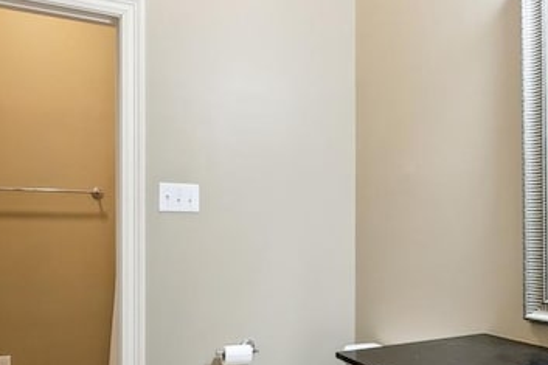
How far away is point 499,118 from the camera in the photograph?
57.7 inches

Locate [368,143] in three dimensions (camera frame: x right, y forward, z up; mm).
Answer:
(412, 2084, 162)

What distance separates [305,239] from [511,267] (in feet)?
2.92

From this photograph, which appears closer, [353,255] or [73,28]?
[353,255]

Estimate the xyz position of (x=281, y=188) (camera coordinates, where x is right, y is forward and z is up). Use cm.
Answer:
(4, 204, -3)

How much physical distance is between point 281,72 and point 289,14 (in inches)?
9.9

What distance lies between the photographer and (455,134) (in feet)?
5.29

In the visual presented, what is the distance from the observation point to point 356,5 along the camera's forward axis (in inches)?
88.1

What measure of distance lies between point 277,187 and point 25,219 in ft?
5.23

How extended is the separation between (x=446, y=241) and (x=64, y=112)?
7.55 ft

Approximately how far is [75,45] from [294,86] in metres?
1.56

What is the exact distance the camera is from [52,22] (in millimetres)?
2909

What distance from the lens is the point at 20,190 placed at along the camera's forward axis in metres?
2.76

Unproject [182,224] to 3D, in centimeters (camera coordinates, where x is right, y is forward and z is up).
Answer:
(-35, 185, -16)

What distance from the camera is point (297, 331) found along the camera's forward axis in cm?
201

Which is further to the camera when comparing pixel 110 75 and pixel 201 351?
pixel 110 75

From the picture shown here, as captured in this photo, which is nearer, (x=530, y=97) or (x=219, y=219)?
(x=530, y=97)

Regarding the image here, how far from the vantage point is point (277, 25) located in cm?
210

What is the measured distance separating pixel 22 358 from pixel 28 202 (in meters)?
0.87

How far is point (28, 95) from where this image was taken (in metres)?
2.83

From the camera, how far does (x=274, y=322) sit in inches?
77.6

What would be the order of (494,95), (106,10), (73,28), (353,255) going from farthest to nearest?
(73,28), (353,255), (106,10), (494,95)

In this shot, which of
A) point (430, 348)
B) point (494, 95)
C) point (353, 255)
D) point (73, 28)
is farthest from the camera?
point (73, 28)
